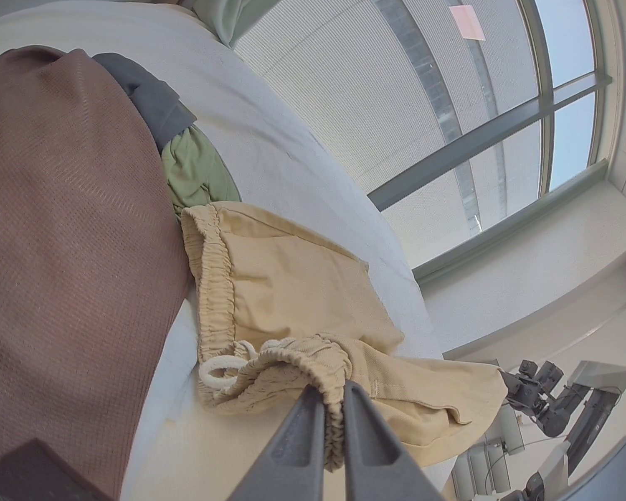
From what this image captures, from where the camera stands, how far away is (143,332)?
0.109 metres

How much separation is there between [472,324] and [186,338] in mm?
2176

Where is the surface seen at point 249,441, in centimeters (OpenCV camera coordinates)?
(-5.2, 14.5, 12.6)

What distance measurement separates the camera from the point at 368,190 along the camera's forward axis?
1527 millimetres

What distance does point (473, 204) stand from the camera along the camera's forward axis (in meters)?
1.556

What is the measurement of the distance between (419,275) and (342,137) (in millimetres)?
1479

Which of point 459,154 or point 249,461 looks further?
point 459,154

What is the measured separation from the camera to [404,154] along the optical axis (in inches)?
51.62

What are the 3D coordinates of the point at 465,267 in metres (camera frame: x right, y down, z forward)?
(1.456, 0.137, 1.775)

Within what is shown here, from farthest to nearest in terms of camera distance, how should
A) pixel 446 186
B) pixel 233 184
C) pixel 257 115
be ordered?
pixel 446 186 → pixel 257 115 → pixel 233 184

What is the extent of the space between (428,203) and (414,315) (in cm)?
110.1

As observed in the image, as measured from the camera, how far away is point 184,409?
0.384 feet

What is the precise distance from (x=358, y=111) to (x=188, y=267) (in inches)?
49.45

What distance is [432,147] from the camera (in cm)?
126.8

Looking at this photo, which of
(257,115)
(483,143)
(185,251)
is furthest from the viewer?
(483,143)

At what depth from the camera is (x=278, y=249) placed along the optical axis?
0.911 ft

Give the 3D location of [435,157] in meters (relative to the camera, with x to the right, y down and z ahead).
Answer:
(0.819, -0.648, 1.283)

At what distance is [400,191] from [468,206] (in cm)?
73.3

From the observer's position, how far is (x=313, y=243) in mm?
380

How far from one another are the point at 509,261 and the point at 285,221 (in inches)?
86.69

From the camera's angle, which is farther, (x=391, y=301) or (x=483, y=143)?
(x=483, y=143)

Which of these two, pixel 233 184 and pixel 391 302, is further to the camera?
pixel 391 302

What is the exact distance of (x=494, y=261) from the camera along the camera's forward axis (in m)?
1.614
